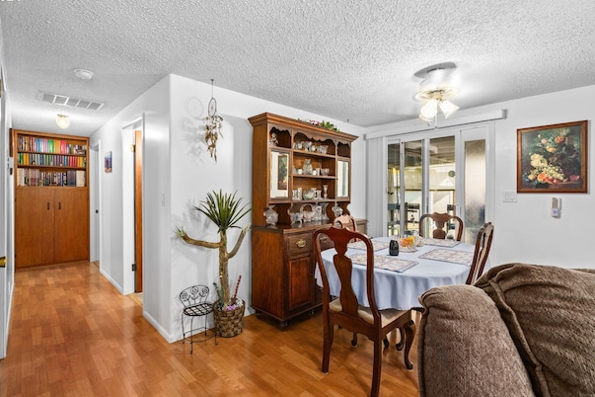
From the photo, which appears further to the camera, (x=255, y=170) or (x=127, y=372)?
(x=255, y=170)

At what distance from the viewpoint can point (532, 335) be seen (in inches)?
29.1

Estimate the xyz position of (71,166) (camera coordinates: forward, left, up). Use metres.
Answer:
(5.42, 4.21, 0.60)

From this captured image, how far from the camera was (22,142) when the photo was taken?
196 inches

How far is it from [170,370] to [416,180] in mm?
3846

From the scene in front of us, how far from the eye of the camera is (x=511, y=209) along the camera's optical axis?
3.48 m

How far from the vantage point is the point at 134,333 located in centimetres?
273

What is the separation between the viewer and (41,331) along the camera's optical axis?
2733 millimetres

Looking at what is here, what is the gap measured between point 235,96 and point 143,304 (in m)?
2.44

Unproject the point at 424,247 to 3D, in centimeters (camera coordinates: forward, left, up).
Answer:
(276, -117, -45)

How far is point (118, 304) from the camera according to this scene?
3391 millimetres

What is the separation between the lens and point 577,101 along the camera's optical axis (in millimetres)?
3085

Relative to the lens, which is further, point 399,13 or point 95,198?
point 95,198

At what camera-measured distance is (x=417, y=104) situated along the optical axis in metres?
3.61

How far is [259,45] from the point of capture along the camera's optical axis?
217 cm

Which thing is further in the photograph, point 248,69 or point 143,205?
point 143,205

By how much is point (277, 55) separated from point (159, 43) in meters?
0.87

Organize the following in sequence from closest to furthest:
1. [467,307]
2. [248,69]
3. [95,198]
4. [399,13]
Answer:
[467,307] → [399,13] → [248,69] → [95,198]

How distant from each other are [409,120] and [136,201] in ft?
12.8

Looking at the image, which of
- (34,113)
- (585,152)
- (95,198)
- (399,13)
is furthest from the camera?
(95,198)

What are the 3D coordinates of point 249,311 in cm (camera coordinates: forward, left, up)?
(320, 53, -122)

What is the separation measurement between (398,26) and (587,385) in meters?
1.98

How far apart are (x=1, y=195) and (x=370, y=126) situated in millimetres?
4513
